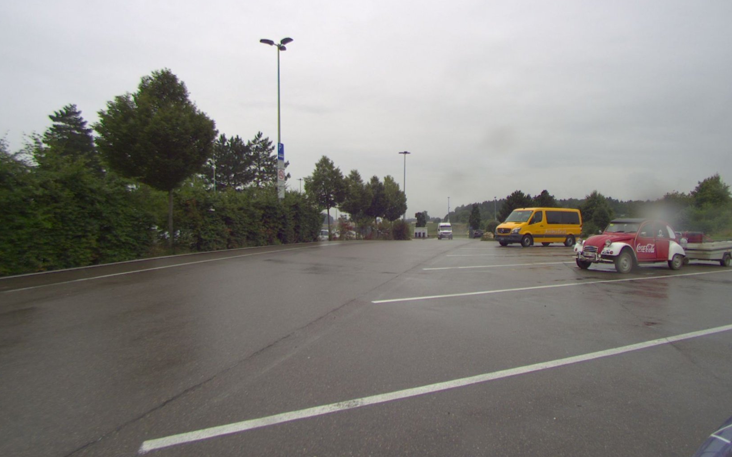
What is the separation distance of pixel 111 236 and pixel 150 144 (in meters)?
3.16

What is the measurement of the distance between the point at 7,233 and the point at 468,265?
1165cm

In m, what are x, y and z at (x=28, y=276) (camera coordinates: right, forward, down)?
(-7.91, 10.48, 1.07)

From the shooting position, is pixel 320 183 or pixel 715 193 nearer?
pixel 320 183

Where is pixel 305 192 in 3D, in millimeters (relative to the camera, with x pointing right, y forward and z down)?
(-3419, 25050, -1942)

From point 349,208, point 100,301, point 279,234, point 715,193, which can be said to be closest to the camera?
point 100,301

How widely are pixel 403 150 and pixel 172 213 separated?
1555 inches

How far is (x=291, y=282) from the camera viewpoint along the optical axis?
9366 millimetres

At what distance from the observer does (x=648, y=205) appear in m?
64.5

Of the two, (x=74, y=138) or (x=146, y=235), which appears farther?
(x=74, y=138)

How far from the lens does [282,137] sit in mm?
23601

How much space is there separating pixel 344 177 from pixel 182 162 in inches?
602

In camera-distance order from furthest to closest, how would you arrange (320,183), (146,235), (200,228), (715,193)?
(715,193) → (320,183) → (200,228) → (146,235)

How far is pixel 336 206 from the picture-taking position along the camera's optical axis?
1391 inches

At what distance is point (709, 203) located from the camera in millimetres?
66432

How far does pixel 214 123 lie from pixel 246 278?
28.6ft

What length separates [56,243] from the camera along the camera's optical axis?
11256mm

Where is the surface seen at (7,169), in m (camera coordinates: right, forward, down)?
(-8.26, 10.22, -1.31)

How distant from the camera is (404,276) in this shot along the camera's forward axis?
34.6 feet

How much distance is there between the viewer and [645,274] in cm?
1172

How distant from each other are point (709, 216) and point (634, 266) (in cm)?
6703

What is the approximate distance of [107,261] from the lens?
12543 mm

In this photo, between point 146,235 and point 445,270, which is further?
point 146,235
